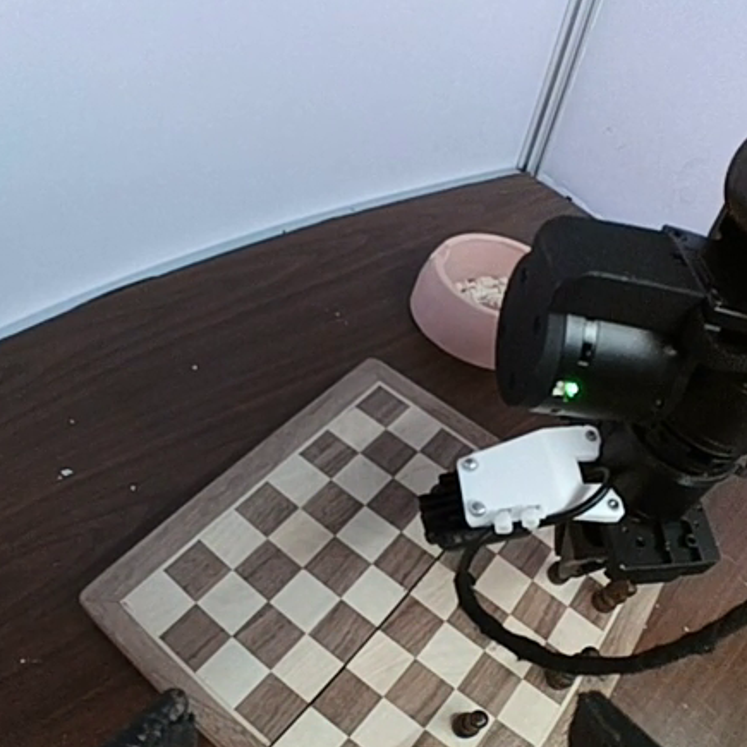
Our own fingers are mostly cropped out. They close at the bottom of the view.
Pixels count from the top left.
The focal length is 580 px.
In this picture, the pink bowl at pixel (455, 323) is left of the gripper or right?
right
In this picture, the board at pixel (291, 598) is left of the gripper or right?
left
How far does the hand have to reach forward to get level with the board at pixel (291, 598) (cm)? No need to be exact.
19
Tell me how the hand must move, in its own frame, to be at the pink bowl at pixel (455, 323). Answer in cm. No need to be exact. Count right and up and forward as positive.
(6, -4, 44)
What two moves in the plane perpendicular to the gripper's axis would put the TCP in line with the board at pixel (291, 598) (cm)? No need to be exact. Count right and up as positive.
(-5, -14)
